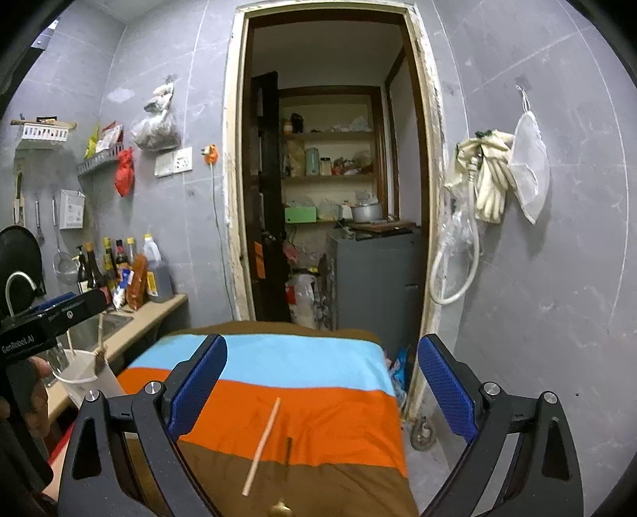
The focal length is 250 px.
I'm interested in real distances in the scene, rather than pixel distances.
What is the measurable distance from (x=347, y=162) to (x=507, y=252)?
5.530 feet

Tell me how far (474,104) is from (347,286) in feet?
3.25

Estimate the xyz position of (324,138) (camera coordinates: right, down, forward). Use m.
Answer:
(0.034, -1.140, 1.937)

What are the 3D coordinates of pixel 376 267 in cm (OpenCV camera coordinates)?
(27.5, -0.6, 119.1)

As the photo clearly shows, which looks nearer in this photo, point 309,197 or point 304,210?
point 304,210

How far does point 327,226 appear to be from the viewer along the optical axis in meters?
2.10

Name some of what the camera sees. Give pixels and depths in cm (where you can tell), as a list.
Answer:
- holder cup (86, 378)
- chopstick (262, 446): 26.2 cm

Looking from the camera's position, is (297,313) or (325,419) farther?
(297,313)

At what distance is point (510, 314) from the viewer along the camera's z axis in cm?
53.0

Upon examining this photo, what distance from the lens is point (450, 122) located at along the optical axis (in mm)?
658

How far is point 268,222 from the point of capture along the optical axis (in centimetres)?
164.2

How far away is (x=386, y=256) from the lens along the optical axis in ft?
3.88

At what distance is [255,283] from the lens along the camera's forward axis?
3.133 feet

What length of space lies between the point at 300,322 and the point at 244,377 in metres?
1.43

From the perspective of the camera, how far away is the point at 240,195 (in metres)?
0.80

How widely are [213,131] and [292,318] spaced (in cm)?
141.1

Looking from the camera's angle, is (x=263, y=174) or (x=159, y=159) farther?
(x=263, y=174)

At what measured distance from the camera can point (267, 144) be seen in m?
1.50
